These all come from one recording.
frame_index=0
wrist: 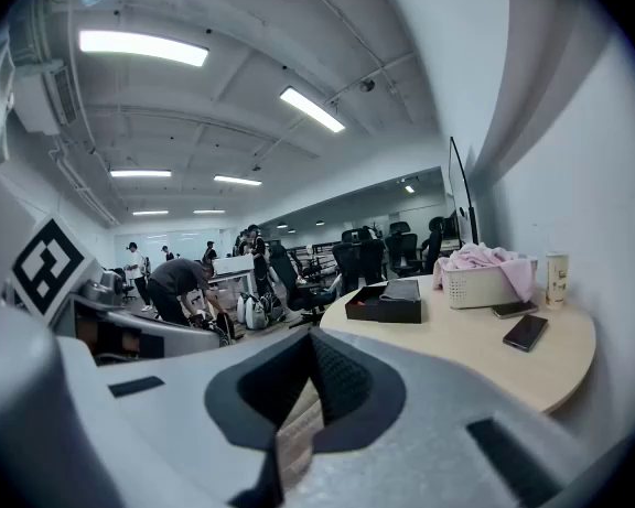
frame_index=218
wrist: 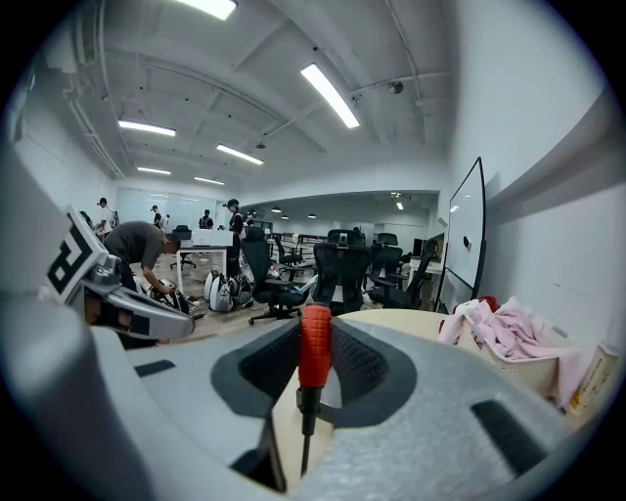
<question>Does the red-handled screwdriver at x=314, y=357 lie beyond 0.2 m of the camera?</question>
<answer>No.</answer>
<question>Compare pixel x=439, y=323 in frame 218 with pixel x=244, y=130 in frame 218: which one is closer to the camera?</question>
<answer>Pixel x=439, y=323 in frame 218.</answer>
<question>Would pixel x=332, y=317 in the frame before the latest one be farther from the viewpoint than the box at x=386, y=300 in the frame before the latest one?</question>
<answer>Yes.</answer>
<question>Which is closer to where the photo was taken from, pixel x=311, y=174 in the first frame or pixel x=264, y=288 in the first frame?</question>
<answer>Pixel x=264, y=288 in the first frame.</answer>
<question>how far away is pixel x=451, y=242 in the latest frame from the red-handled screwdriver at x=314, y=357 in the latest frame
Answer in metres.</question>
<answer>~2.07 m.</answer>
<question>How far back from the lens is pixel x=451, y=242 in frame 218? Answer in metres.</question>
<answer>~1.37 m.</answer>
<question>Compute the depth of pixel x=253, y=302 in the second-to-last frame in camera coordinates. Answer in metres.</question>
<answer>~2.10 m.</answer>
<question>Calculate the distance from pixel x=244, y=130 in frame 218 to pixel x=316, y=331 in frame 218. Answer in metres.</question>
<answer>~4.68 m.</answer>
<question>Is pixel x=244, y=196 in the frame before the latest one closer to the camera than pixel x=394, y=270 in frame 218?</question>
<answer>No.</answer>
